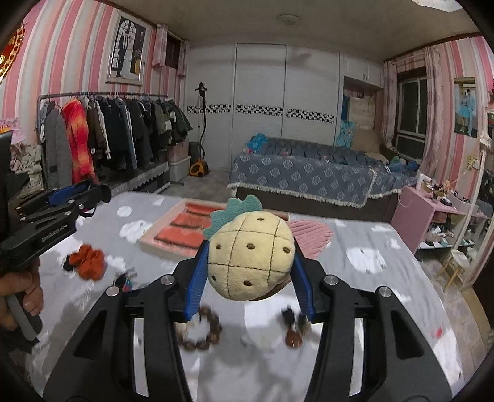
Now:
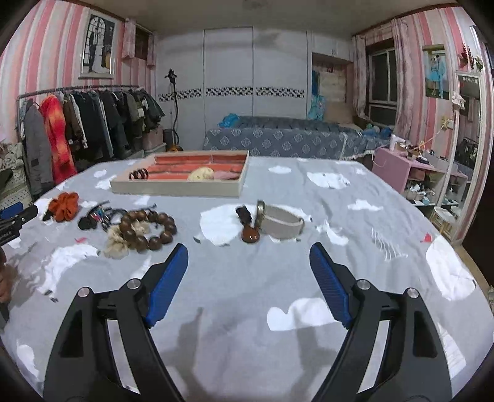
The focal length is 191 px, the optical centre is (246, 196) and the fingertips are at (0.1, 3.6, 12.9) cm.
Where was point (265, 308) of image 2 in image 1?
out of view
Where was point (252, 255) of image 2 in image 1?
[295, 363]
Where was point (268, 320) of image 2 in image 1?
out of view
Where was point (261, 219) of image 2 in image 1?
[303, 321]
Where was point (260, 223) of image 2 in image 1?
[303, 326]
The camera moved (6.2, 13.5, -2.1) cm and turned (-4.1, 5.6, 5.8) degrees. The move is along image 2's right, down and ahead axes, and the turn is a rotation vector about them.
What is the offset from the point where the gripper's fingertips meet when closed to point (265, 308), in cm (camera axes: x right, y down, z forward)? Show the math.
In image 1: out of view, so can't triangulate
Depth ≈ 15.6 cm
Right of the camera ≈ 1.8 cm
Down from the camera ≈ 10.4 cm
Offset = (right, down, depth) - fingertips = (1.8, 10.4, 15.6) - (0.1, 3.6, 12.9) = (1.7, 6.8, 2.7) cm
Between the fingers? no
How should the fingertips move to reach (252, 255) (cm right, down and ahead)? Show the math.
In image 1: (295, 363)
Lens distortion: too large to triangulate
Depth ≈ 22.5 cm
Right of the camera ≈ 0.7 cm
Down from the camera ≈ 7.2 cm
Offset = (right, down, depth) - fingertips = (0.7, 7.2, 22.5) - (0.1, 3.6, 12.9) = (0.6, 3.6, 9.6) cm
Between the fingers? no
